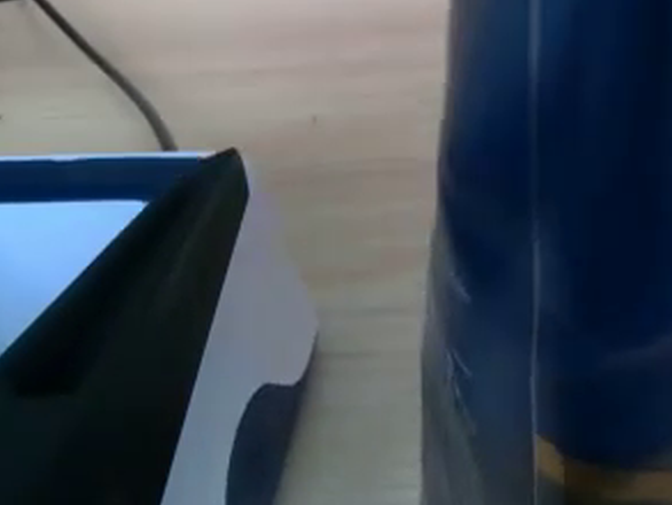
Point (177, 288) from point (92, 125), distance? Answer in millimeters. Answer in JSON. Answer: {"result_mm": 257}
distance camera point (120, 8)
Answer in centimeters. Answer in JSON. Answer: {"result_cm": 40.8}
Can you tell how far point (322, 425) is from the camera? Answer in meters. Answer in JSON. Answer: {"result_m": 0.210}
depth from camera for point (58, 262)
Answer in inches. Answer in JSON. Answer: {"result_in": 6.8}
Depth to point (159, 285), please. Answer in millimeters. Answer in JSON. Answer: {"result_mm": 95}
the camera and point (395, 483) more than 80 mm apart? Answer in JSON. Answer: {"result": true}
